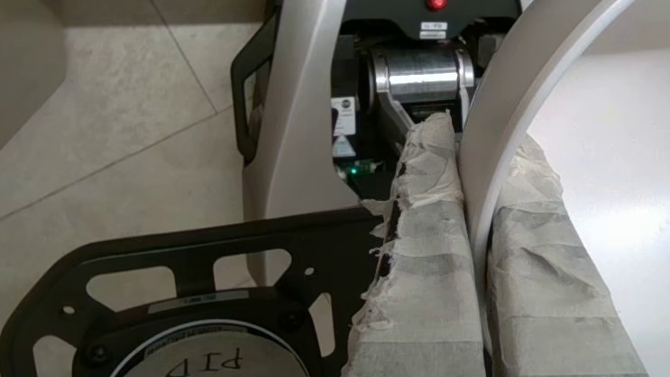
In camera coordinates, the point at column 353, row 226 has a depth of 32.7 cm.
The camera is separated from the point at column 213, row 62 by 105.3 cm.
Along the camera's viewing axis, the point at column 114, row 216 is 111.0 cm out.
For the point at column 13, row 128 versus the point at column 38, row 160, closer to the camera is the point at column 13, row 128.
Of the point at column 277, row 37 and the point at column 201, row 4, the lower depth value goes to the point at column 277, row 37.
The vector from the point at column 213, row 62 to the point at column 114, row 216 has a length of 32.9 cm.
